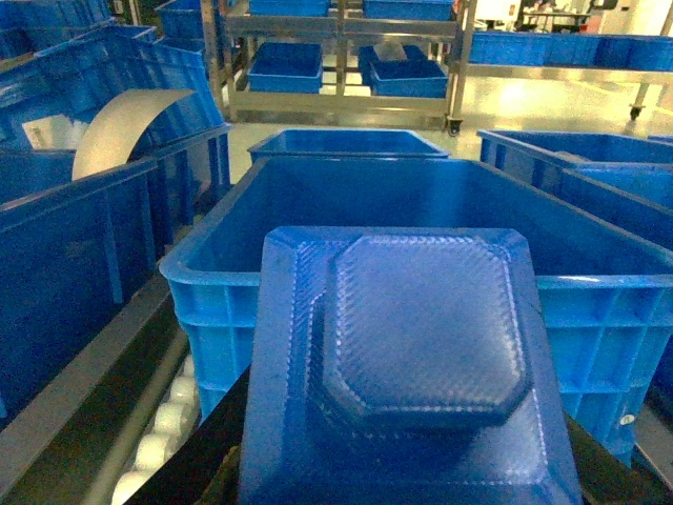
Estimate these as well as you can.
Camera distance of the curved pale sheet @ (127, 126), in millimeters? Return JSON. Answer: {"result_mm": 547}
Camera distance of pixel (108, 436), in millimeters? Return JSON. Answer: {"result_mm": 361}
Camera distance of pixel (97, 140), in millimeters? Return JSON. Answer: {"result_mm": 551}
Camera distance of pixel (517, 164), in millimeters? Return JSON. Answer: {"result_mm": 831}
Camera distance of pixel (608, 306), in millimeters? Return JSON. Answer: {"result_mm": 241}
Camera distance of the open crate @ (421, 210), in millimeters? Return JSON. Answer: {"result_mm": 655}
